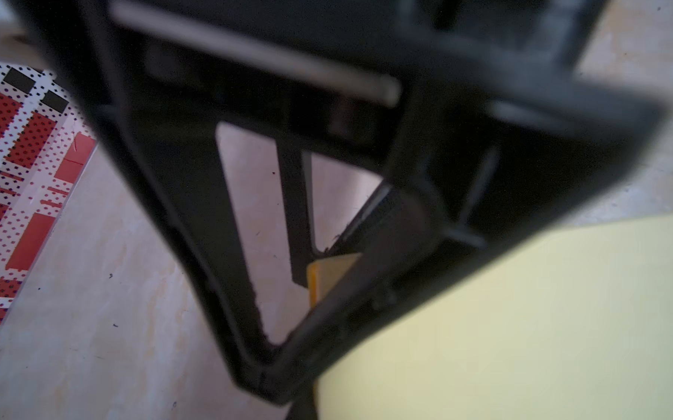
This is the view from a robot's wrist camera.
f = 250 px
In this image, the depth of the spot at (153, 330) is roughly 208 millimeters.
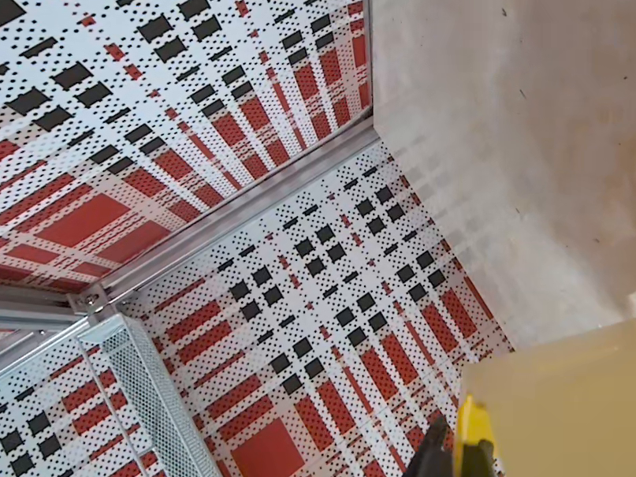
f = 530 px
In this image, the depth of the spot at (76, 350) is roughly 805 millimeters.
